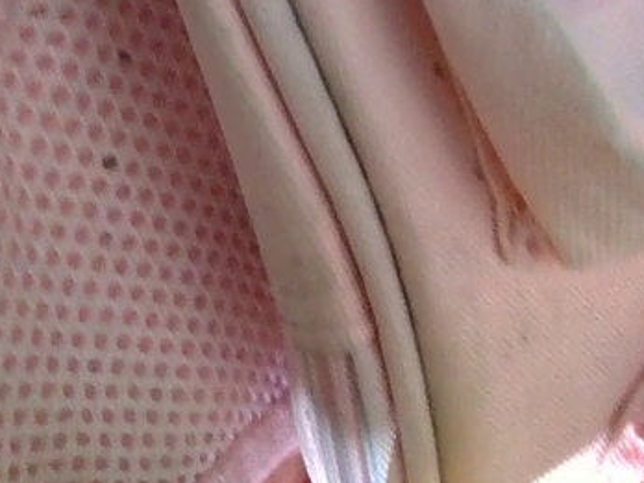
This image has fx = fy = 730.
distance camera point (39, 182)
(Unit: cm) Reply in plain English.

Looks like 8.0 centimeters.

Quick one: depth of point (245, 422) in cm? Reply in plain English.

It's roughly 10.2 centimeters from the lens.

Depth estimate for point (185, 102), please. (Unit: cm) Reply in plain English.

About 9.4 centimeters from the camera.

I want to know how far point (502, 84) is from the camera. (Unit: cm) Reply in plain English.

That's 8.0 centimeters.

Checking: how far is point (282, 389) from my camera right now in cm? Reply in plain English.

Estimated at 10.7 centimeters.

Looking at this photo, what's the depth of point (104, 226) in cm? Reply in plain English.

Its depth is about 8.6 centimeters.

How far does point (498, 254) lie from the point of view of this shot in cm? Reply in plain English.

Its depth is about 9.5 centimeters.

